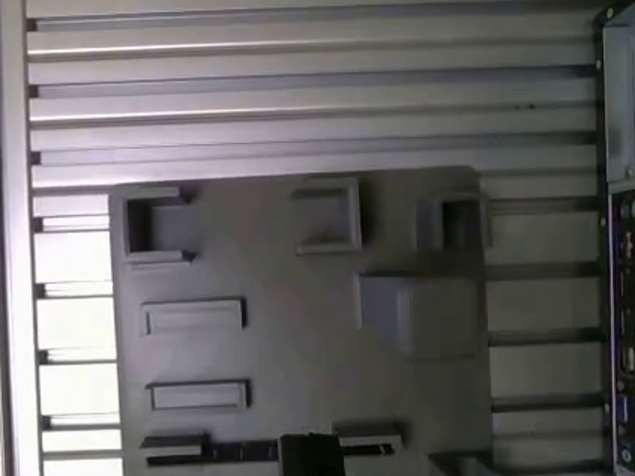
Prompt: What's the depth of the spot at (15, 218) in this frame? [centimetres]
Response: 33.8 centimeters

Prompt: How far is the ram near (231, 451) from the spot at (592, 337)? [centimetres]
Response: 22.5 centimeters

Prompt: Depth to the tray near (276, 253), please. [centimetres]
Response: 34.4 centimeters

Prompt: need distance the spot at (607, 144) to the spot at (15, 218)
[centimetres]
Response: 35.1 centimeters

Prompt: How far is the ram near (231, 451) from where the picture was taken? [centimetres]
Response: 33.2 centimeters

Prompt: Checking: how far is the spot at (592, 337) from my camera right now? [centimetres]
Response: 36.8 centimeters

Prompt: Depth reading at the spot at (201, 251)? [centimetres]
Response: 34.0 centimeters

